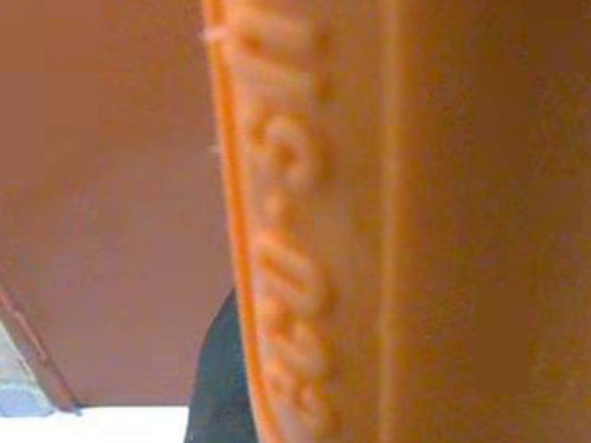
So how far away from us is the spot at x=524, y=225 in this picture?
2 inches
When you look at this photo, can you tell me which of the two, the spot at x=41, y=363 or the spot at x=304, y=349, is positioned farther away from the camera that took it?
the spot at x=41, y=363
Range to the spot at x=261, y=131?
2 inches
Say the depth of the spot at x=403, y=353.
2 inches
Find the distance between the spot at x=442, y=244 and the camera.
2 inches
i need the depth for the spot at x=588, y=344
2 inches
